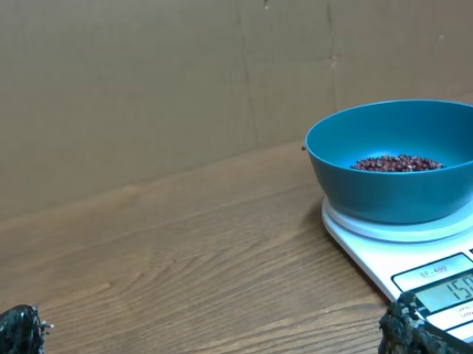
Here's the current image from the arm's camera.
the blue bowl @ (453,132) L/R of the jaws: right
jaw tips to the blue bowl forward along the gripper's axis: 282 millimeters
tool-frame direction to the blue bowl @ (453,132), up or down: down
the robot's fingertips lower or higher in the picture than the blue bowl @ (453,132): lower
